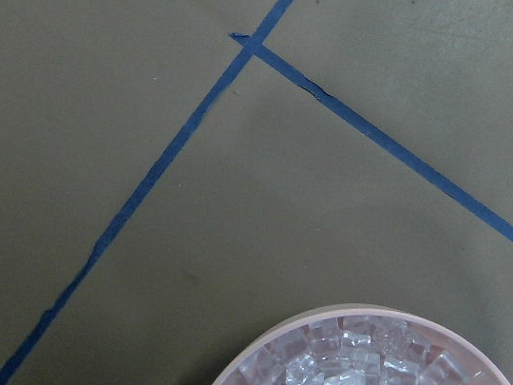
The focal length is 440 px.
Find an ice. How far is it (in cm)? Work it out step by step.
Location: (399, 374)
Endpoints: (381, 376), (416, 380)
Apparent span = sqrt((416 - 381)^2 + (380 - 376)^2) = 35 px
True span: about 2.4 cm
Distance from the camera = focal length * true span / apparent span = 440 * 2.4 / 35 = 30.2 cm
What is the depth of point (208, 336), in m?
0.337
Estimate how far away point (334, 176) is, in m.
0.341
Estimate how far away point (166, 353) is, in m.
0.336
